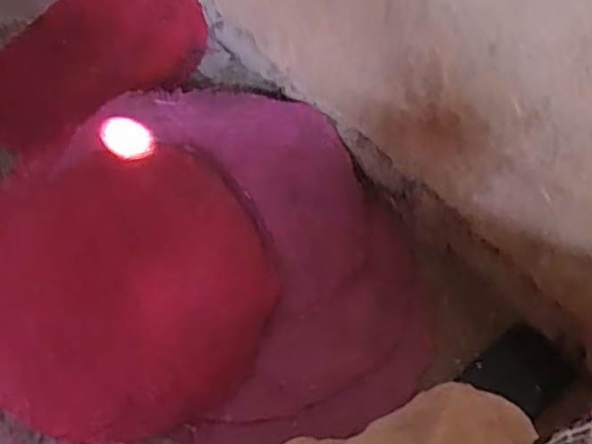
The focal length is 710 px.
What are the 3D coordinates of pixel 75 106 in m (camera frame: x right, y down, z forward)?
(-0.381, -0.201, 1.232)

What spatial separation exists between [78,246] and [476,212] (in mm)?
493

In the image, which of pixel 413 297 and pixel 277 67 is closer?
pixel 413 297

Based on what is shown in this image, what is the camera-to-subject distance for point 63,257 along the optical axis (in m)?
0.89

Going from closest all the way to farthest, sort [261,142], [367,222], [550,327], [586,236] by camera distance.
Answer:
[586,236]
[550,327]
[367,222]
[261,142]

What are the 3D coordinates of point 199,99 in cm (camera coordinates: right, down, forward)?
(-13.5, -17.1, 98.8)

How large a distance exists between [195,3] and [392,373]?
0.64m

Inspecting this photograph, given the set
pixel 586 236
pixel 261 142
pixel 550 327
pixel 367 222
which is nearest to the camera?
pixel 586 236

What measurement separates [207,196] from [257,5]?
0.887 ft

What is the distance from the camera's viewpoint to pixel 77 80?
1224 mm

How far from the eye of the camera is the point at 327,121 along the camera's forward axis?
3.049 feet

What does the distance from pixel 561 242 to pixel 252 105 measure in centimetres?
47.1

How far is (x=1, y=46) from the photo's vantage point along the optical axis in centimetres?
121.6

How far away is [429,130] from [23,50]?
0.80 metres

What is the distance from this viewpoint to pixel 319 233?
2.850 feet

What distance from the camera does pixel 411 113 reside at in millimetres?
761

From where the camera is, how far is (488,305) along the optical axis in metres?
0.77

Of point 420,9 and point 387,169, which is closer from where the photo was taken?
point 420,9

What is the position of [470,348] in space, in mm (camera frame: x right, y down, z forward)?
(189, 136, 760)

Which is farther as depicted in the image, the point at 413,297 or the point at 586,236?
the point at 413,297

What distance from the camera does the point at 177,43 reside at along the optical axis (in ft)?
3.73

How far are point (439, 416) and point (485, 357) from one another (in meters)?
0.21

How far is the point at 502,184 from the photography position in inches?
27.40
